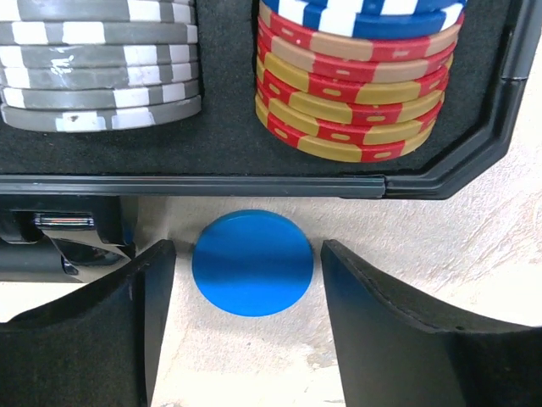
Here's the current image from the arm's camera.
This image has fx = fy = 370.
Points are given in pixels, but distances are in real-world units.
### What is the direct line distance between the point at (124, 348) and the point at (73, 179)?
Measured in 3D, the distance from the point at (124, 348) to the point at (73, 179) is 4.3 centimeters.

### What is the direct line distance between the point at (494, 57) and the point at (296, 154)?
Measured in 3D, the distance from the point at (494, 57) to the point at (296, 154) is 4.4 centimeters.

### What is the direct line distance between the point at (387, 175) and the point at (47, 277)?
Measured in 3D, the distance from the point at (387, 175) to the point at (47, 277) is 12.3 centimeters.

